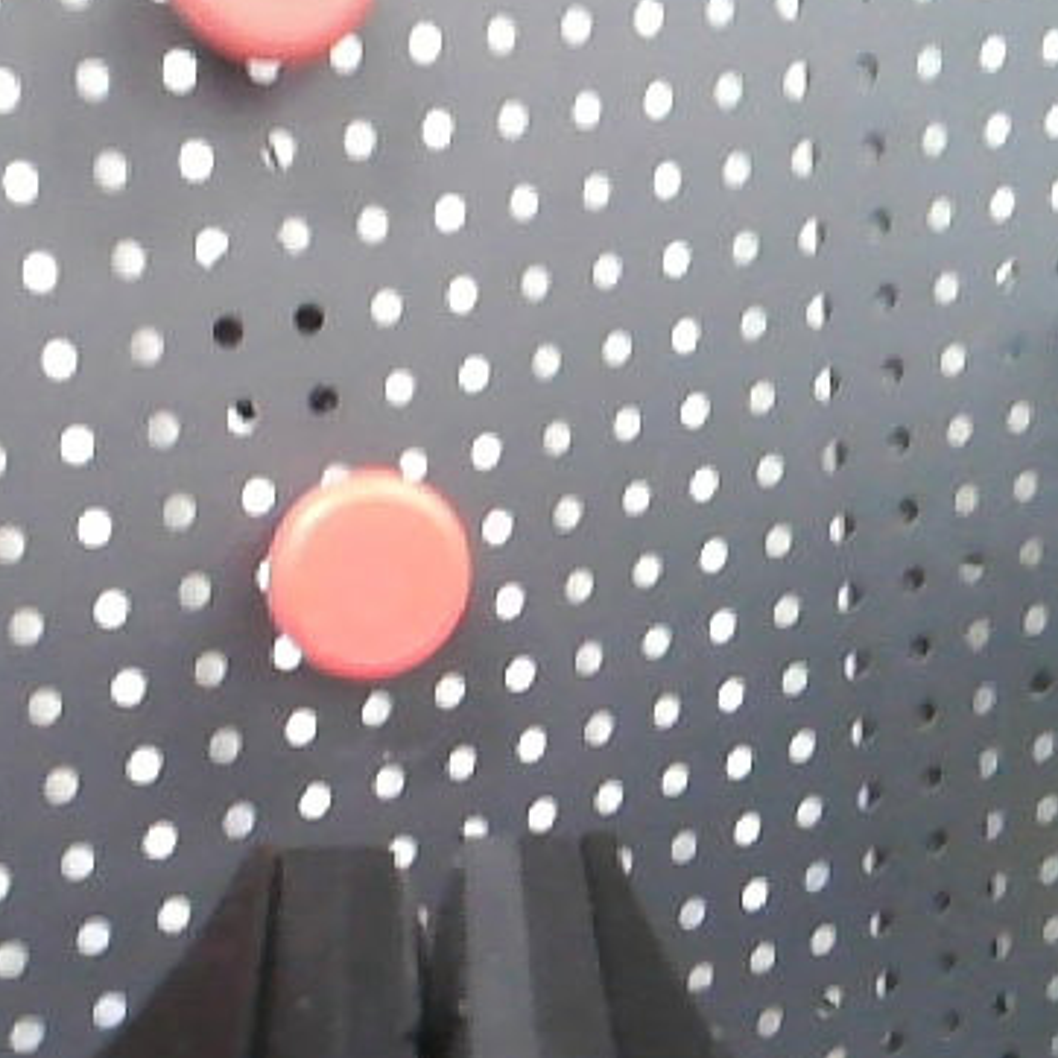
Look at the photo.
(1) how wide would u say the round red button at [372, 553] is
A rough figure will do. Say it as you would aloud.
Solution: Thirty-eight millimetres
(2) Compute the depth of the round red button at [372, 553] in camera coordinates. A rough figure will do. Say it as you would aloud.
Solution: Two hundred sixty-nine millimetres
